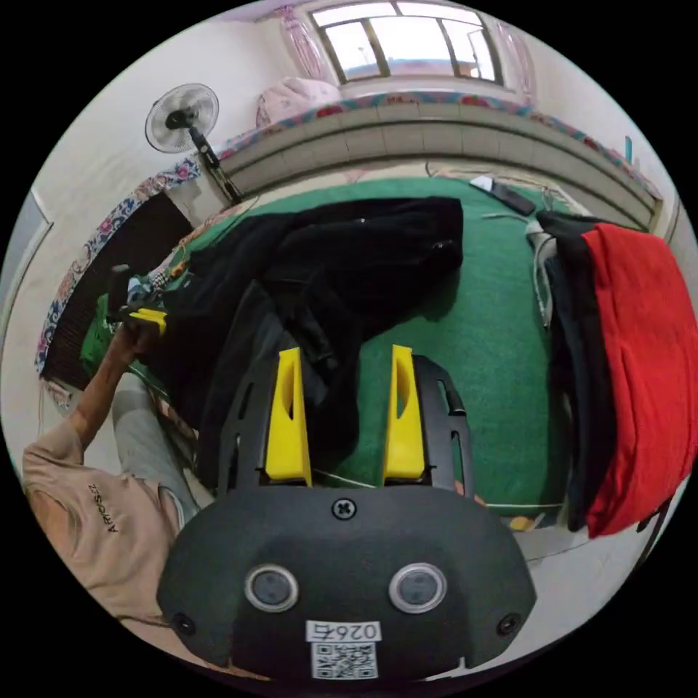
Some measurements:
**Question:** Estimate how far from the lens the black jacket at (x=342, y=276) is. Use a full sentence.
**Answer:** The distance from the camera to the black jacket at (x=342, y=276) is 32.6 centimetres.

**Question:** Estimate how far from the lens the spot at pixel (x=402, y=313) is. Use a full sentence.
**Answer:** The distance from the camera to the spot at pixel (x=402, y=313) is 29.6 centimetres.

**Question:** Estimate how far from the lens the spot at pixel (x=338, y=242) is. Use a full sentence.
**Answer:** The distance from the camera to the spot at pixel (x=338, y=242) is 36.7 centimetres.

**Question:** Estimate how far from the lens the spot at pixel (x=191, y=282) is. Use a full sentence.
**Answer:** The distance from the camera to the spot at pixel (x=191, y=282) is 51.8 centimetres.

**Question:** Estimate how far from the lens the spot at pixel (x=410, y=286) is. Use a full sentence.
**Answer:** The distance from the camera to the spot at pixel (x=410, y=286) is 29.5 centimetres.

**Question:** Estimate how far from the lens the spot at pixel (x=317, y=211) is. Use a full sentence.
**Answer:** The distance from the camera to the spot at pixel (x=317, y=211) is 44.8 centimetres.

